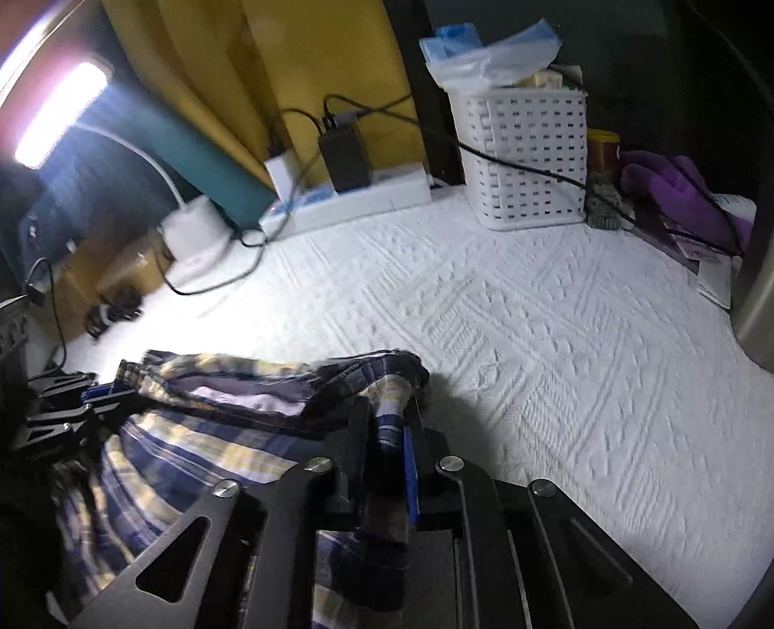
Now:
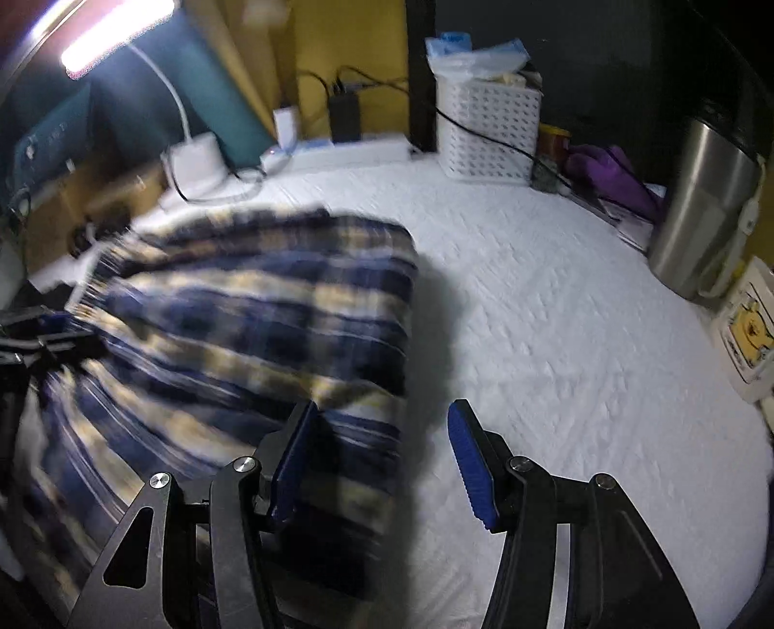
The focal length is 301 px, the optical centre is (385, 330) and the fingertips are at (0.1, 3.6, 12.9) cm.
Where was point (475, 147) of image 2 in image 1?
[511, 182]
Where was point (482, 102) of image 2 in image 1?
[511, 118]
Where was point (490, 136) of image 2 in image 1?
[528, 164]
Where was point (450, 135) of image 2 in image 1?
[477, 170]
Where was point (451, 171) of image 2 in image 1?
[484, 216]
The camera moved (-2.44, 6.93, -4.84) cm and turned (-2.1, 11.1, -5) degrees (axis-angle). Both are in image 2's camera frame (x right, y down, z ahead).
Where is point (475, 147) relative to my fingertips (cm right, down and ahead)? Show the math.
In image 1: (511, 182)
Lens distortion: too large to triangulate
Estimated depth ≈ 23.5 cm
Right of the camera ≈ 8.5 cm
Down from the camera ≈ -17.3 cm
From the fingertips = (right, down, depth) − fingertips = (8.5, -17.3, 23.5) − (0.1, 3.6, 12.9) = (8.4, -20.9, 10.6) cm
Is that point where the fingertips would close? no
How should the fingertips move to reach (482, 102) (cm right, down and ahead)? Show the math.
In image 1: (511, 118)
Lens distortion: too large to triangulate
Estimated depth ≈ 19.8 cm
Right of the camera ≈ 8.6 cm
Down from the camera ≈ -20.2 cm
From the fingertips = (right, down, depth) − fingertips = (8.6, -20.2, 19.8) − (0.1, 3.6, 12.9) = (8.5, -23.8, 6.9) cm
Is that point where the fingertips would close? no
